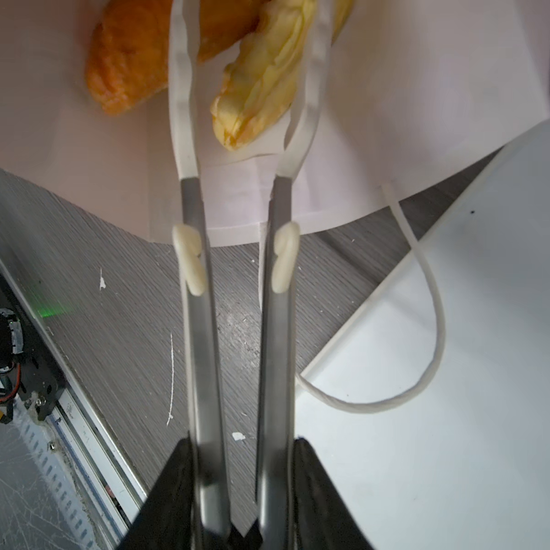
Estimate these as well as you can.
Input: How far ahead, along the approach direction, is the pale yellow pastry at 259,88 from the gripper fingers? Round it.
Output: It's 5 in.
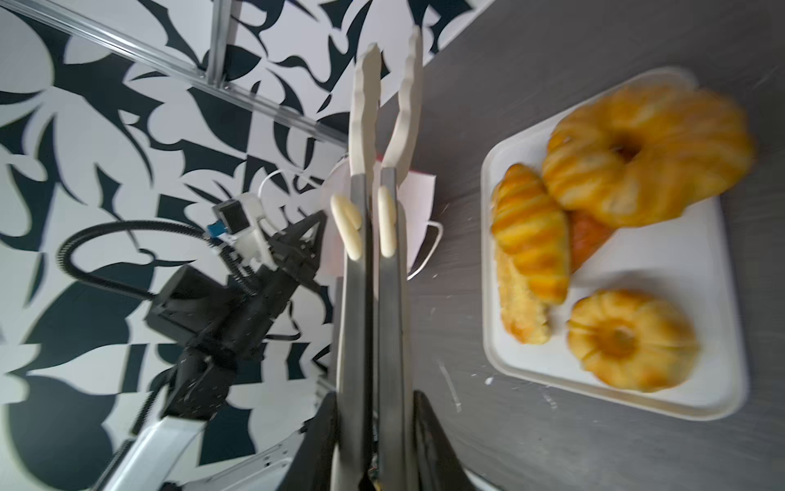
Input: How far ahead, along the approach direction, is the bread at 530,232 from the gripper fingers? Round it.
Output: It's 8 in.
